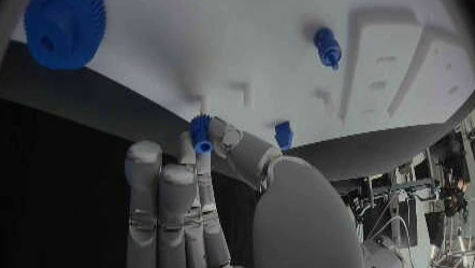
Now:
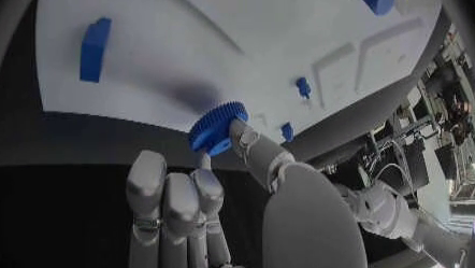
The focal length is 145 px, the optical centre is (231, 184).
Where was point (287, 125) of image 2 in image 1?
[286, 125]
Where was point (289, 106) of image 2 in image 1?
[295, 88]
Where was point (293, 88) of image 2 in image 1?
[310, 50]
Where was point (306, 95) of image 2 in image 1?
[333, 60]
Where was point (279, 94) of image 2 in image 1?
[281, 50]
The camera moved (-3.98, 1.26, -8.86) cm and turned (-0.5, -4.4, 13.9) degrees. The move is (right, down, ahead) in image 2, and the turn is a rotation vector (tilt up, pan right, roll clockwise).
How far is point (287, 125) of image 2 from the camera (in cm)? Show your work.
In image 1: (286, 125)
Lens distortion: too large to triangulate
Estimated depth ≈ 23.9 cm
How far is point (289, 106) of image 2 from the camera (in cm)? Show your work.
In image 1: (295, 88)
Lens distortion: too large to triangulate
Estimated depth ≈ 19.2 cm
